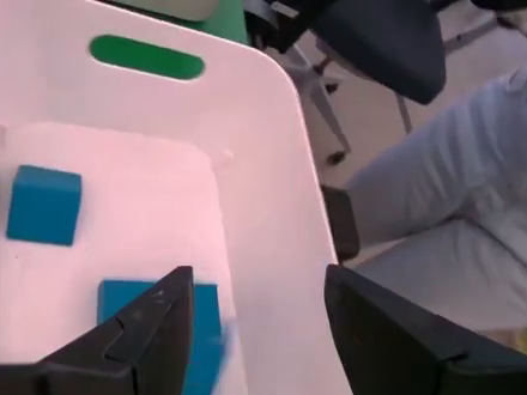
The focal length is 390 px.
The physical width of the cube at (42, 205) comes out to 2.9 centimeters.
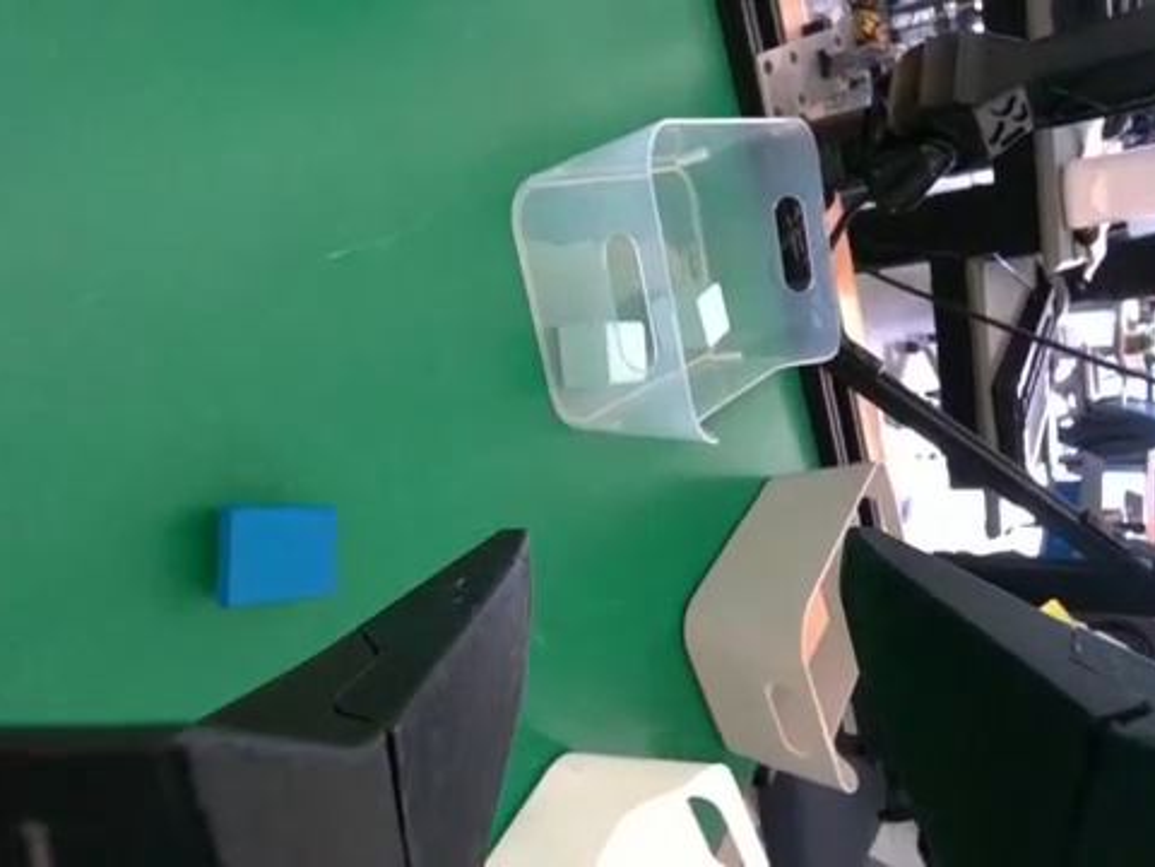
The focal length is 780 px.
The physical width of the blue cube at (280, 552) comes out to 3.6 centimeters.
